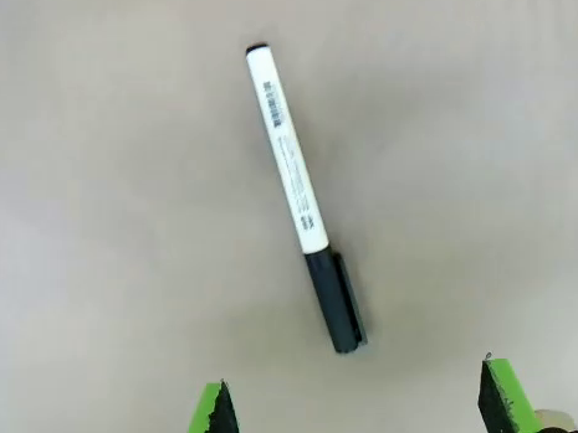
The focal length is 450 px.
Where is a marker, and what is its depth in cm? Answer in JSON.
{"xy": [327, 264], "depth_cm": 19.0}
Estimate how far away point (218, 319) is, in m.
0.21
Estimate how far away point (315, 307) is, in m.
0.20
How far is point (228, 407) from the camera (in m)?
0.13
